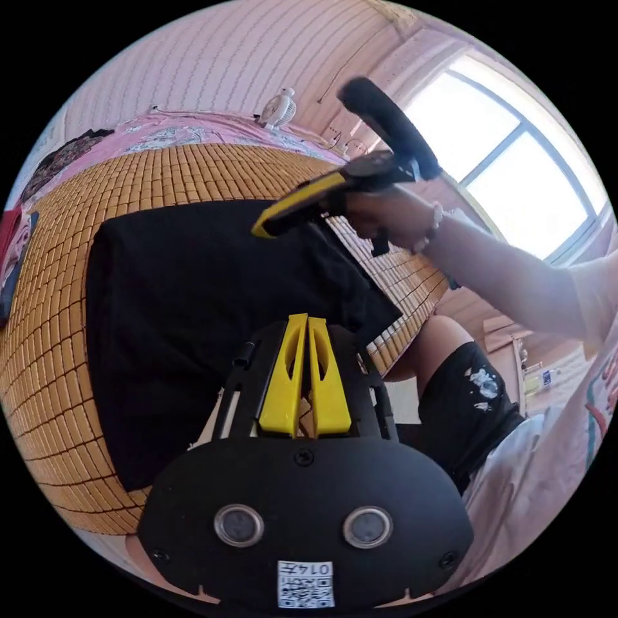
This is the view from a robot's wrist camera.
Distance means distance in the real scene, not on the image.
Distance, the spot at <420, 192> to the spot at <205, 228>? 1.664 m
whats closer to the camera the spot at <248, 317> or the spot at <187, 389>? the spot at <187, 389>
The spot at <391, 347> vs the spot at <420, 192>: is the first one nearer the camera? yes
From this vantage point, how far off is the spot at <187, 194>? 0.243 m
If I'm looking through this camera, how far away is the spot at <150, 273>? 0.159 m
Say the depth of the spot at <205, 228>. 0.220 m
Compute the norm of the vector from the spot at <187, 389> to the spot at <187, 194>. 0.333 m
